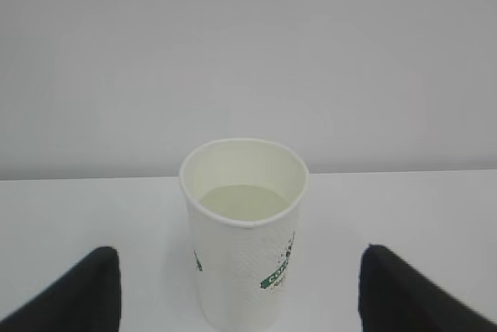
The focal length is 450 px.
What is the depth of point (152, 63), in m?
0.423
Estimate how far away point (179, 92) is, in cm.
44.3
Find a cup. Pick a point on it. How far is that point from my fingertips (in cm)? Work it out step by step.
Where the fingertips would meet: pixel (240, 279), depth ≈ 12.0 cm
Cup: pixel (246, 230), depth ≈ 23.8 cm
Ahead = object depth − fingertip depth = 23.8 − 12.0 = 11.8 cm
Right of the fingertips ≈ 0.6 cm
Down from the fingertips ≈ 0.5 cm
Total distance = √(ahead² + right² + down²) = √(11.8² + 0.6² + 0.5²) = 11.8 cm
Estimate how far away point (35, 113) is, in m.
0.449
